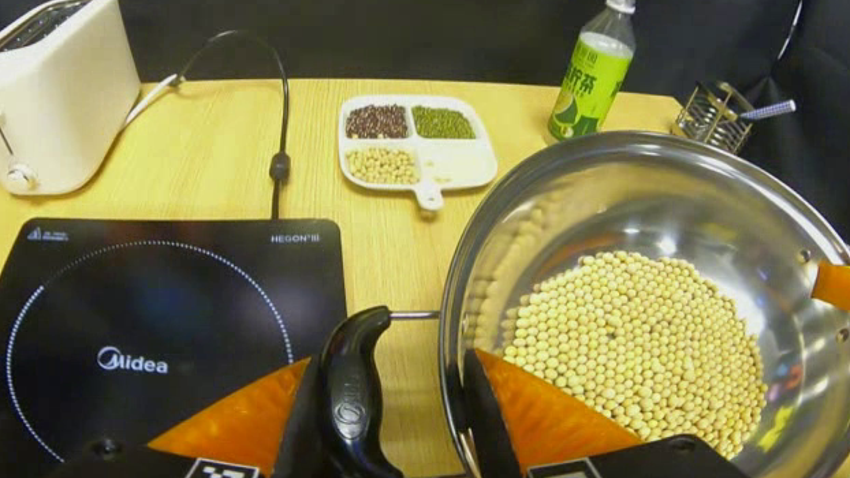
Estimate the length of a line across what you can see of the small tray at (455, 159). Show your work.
Actual size ≈ 15.3 cm
Edges: (338, 152), (494, 152)
Size in pixels = 494 − 338 = 156 px
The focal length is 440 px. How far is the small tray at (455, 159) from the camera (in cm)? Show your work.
Depth = focal length × actual size ÷ size in pixels = 440 × 15.3 ÷ 156 = 43.2 cm
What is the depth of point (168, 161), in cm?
38.9
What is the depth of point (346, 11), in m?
0.579
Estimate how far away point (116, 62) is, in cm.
39.2
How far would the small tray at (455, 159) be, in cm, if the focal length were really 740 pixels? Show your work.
Depth = focal length × actual size ÷ size in pixels = 740 × 15.3 ÷ 156 = 72.6 cm
